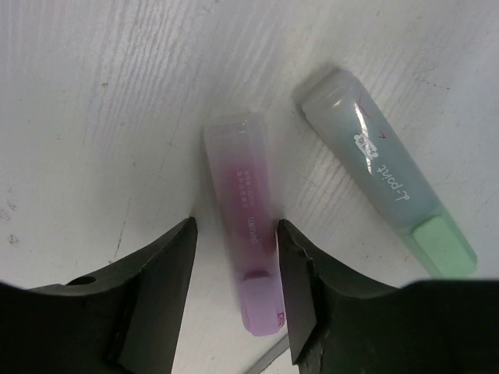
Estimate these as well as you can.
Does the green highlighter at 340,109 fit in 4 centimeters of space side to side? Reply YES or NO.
YES
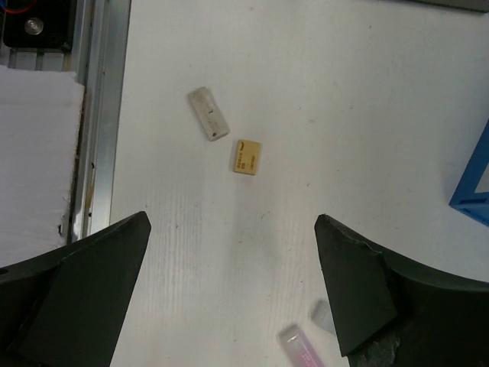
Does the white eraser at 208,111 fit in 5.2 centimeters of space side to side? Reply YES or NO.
YES
